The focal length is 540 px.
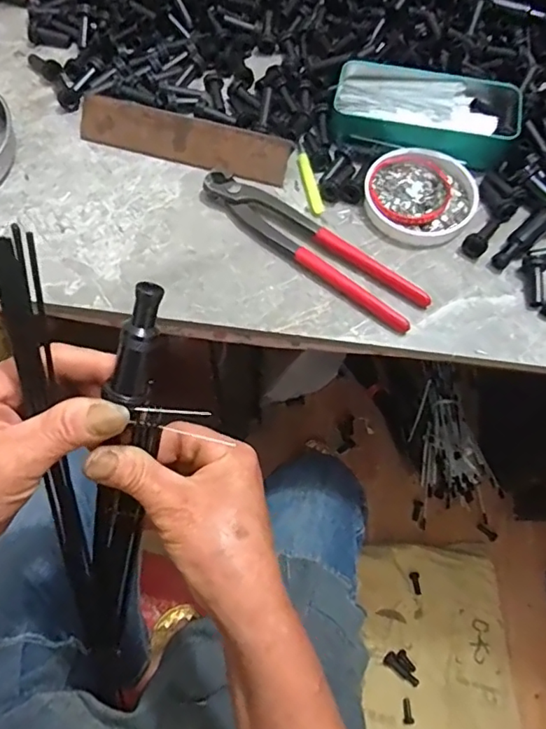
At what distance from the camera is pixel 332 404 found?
47.80 inches

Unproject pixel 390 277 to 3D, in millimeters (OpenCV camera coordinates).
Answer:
(91, -66, 412)

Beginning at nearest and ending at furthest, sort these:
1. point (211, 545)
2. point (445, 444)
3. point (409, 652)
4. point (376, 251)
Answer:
point (211, 545) → point (376, 251) → point (409, 652) → point (445, 444)

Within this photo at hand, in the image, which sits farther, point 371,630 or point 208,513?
point 371,630

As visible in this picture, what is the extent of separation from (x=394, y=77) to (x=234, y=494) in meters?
0.40

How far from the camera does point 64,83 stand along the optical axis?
0.49 m

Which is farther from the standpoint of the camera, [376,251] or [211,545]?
[376,251]

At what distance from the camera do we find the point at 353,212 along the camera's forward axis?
443 millimetres

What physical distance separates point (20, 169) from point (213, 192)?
0.558 feet

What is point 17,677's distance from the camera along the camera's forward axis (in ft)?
1.42

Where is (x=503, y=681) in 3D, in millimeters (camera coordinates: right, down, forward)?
(432, 593, 1002)

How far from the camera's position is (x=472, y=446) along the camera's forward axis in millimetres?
1115

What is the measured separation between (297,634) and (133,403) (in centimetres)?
14.4

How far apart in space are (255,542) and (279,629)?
4.3 centimetres

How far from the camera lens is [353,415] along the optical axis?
1228 mm

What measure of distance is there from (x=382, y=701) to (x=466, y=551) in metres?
0.33

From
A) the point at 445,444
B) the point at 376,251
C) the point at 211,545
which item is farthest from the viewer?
the point at 445,444

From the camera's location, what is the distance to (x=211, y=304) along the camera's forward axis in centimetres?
40.2

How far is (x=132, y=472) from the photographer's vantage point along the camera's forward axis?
27.7 cm

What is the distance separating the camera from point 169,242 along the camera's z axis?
0.43m

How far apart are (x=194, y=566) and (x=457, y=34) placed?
508mm

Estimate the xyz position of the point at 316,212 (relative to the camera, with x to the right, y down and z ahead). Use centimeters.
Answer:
(3.6, -12.5, 44.1)

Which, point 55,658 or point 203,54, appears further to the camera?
point 203,54
